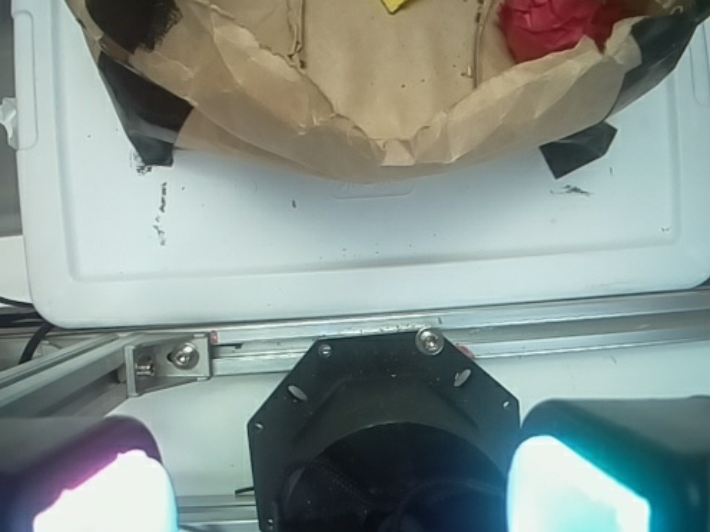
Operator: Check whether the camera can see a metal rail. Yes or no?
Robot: yes
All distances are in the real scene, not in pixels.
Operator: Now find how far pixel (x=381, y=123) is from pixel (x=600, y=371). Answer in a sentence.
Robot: The vector from pixel (x=600, y=371) to pixel (x=381, y=123) has a length of 19.0 cm.
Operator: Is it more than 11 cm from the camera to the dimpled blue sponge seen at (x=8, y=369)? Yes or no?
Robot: I can't find the dimpled blue sponge in this picture.
